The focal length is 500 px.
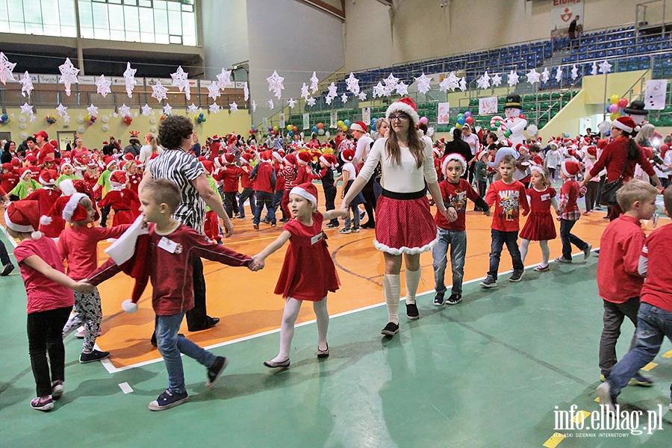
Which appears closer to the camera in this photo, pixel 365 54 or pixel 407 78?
pixel 407 78

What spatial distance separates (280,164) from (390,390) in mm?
7080

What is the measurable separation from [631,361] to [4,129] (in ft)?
89.9

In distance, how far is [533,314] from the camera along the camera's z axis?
185 inches

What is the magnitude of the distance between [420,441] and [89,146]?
27.0 meters

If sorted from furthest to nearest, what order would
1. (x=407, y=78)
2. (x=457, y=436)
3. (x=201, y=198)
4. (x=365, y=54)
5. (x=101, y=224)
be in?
(x=365, y=54)
(x=407, y=78)
(x=101, y=224)
(x=201, y=198)
(x=457, y=436)

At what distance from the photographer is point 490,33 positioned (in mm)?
27016

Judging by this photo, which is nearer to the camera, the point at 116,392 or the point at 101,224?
the point at 116,392

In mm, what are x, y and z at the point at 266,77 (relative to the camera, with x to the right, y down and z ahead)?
(-4227, -8883, 30422)

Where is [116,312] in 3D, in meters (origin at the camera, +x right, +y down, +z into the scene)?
(-2.28, 0.92, 5.21)

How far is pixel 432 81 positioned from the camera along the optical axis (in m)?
24.0

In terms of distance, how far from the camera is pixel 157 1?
31.3 meters

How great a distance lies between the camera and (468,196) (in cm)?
534

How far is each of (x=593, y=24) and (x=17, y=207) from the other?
2634cm

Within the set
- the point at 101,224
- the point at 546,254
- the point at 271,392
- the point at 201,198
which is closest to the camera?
the point at 271,392

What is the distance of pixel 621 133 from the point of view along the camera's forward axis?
19.5ft

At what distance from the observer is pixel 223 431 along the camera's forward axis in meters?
2.96

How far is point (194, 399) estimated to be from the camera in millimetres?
3357

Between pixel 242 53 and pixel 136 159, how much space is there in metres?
24.0

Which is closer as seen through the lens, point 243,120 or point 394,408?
point 394,408

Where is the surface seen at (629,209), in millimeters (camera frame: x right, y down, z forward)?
(1785, -88, 3053)

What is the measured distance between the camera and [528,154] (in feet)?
28.9

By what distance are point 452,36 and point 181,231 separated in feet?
94.3
